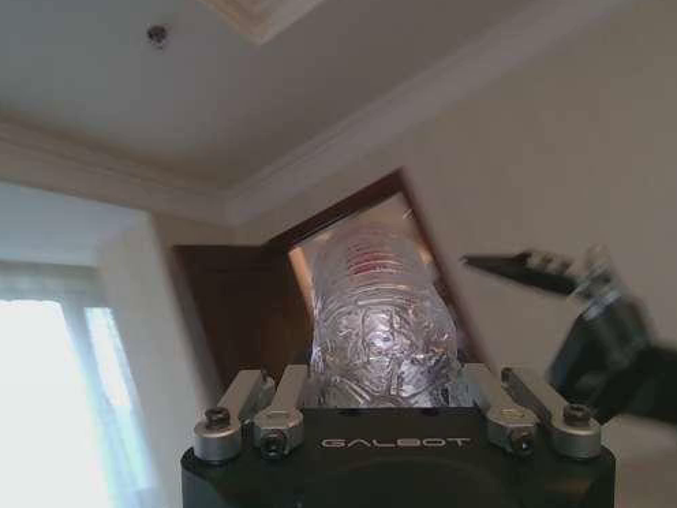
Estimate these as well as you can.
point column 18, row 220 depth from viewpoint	2327 mm
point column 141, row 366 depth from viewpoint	2605 mm
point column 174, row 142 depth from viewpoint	2599 mm
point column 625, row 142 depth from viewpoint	2344 mm
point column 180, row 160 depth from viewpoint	2789 mm
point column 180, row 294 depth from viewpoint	2491 mm
